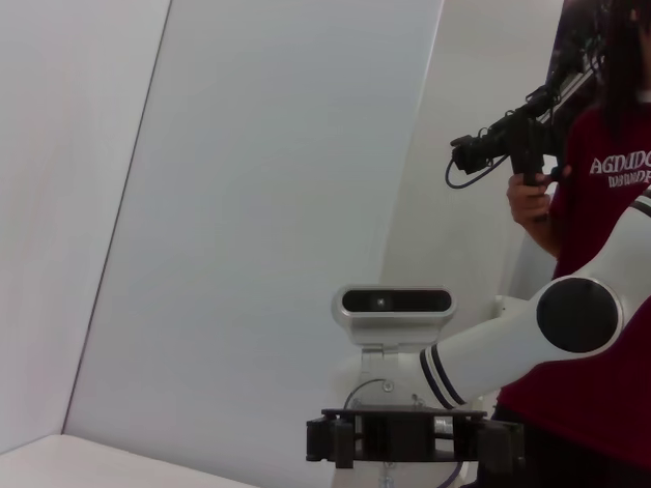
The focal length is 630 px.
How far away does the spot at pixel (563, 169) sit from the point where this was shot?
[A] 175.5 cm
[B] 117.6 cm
[B] 117.6 cm

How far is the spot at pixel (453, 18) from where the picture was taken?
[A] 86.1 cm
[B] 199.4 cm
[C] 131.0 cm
[B] 199.4 cm

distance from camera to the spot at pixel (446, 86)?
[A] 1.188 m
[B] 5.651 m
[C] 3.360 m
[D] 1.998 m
[D] 1.998 m

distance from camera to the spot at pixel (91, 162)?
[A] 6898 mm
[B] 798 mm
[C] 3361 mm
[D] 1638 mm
[B] 798 mm

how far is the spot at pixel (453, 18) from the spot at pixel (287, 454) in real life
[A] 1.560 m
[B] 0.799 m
[A] 1.560 m

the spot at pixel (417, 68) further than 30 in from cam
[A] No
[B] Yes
[B] Yes

